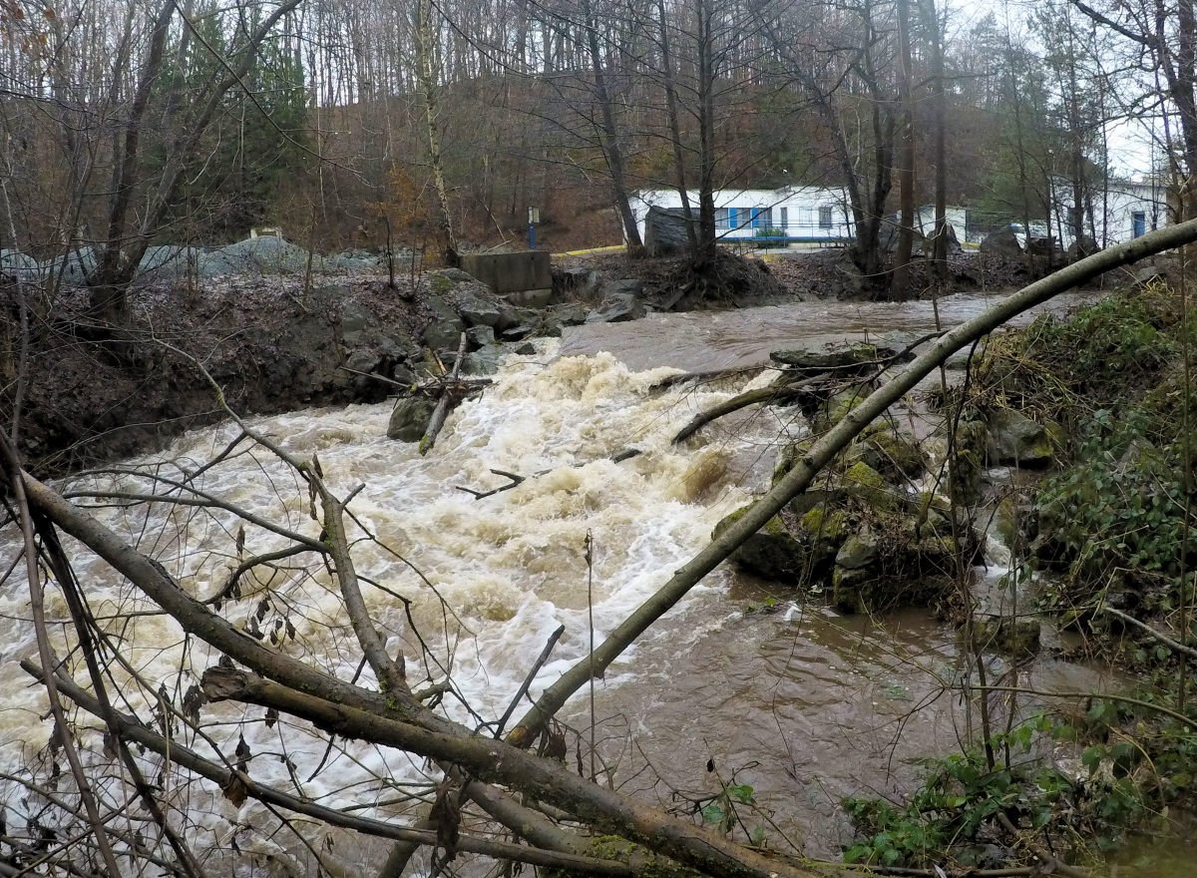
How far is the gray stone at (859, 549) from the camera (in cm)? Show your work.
Edges: (836, 554), (877, 554)
True size ≈ 30.0 cm
Apparent size = 877 − 836 = 41 px
Focal length ≈ 930 px
Depth = focal length × true size / apparent size = 930 × 30.0 / 41 = 680.5 cm
